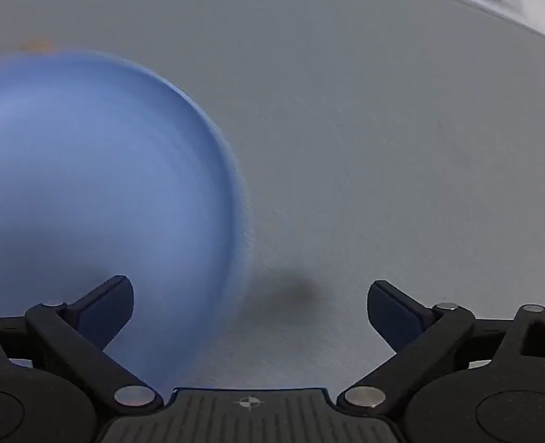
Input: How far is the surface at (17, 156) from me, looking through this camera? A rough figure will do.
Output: Looks like 19 centimeters.
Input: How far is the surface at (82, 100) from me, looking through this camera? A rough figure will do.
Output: Looks like 20 centimeters.
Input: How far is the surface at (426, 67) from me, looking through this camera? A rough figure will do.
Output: Looks like 32 centimeters.
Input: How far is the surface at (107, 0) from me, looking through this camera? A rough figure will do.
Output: Looks like 26 centimeters.
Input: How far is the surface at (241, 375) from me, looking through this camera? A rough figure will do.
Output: Looks like 18 centimeters.
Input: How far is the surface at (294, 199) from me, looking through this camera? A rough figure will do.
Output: Looks like 23 centimeters.
